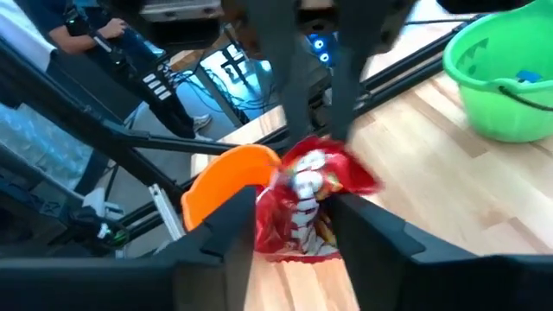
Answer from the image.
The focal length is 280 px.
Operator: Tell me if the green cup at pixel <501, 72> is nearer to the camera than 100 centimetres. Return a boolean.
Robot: true
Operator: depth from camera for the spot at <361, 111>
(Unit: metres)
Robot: About 0.57 metres from the camera.
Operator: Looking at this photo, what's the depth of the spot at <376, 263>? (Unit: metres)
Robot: The camera is 0.07 metres from the spot at <376, 263>.
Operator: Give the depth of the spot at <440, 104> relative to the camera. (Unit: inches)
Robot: The spot at <440, 104> sits about 20 inches away.
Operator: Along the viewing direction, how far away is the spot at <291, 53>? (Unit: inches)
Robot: Roughly 4 inches from the viewpoint.
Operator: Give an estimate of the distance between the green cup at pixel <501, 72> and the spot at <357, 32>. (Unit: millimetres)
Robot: Roughly 451 millimetres in a straight line.
